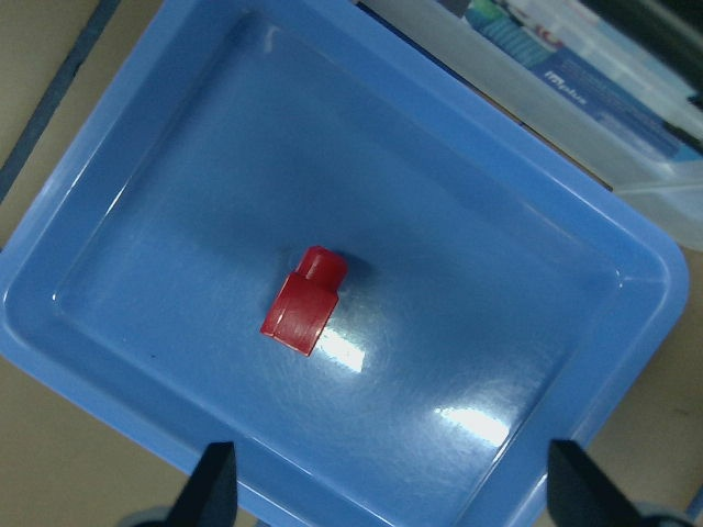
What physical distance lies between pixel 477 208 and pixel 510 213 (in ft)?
0.068

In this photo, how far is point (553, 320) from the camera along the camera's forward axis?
0.316 metres

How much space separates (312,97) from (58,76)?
0.148 meters

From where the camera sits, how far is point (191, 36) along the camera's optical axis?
0.914ft

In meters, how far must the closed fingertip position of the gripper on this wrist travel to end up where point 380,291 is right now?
0.156

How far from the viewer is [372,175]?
305 millimetres

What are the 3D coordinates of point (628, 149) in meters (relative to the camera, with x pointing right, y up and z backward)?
(0.104, 0.043, -0.193)

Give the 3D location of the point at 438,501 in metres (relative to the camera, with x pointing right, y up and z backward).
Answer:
(0.052, -0.151, -0.322)

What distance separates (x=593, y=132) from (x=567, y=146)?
68mm

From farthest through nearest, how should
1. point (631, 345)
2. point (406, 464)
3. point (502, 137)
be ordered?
point (406, 464) → point (631, 345) → point (502, 137)

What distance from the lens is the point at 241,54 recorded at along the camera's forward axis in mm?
297

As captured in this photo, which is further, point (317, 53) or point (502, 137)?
point (317, 53)

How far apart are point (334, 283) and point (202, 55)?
0.497 feet

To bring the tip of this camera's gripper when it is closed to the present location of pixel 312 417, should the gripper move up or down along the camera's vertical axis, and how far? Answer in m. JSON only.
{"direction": "down", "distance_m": 0.037}

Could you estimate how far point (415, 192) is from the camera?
1.007 feet

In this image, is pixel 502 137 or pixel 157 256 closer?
pixel 502 137

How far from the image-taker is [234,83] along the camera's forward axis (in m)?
0.298

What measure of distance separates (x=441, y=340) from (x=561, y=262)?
0.291 feet

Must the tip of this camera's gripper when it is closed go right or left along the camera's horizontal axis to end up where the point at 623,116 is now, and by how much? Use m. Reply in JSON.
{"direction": "right", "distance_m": 0.077}

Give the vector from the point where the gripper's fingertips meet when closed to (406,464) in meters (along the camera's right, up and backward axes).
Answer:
(0.020, -0.068, -0.158)

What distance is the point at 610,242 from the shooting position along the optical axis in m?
0.295

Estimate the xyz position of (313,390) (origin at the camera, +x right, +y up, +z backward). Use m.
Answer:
(-0.026, -0.079, -0.313)

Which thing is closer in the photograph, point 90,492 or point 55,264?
point 55,264

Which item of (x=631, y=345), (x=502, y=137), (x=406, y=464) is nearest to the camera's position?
(x=502, y=137)

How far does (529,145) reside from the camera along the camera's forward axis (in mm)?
271

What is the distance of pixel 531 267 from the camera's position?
1.027ft

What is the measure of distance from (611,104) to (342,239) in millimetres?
173
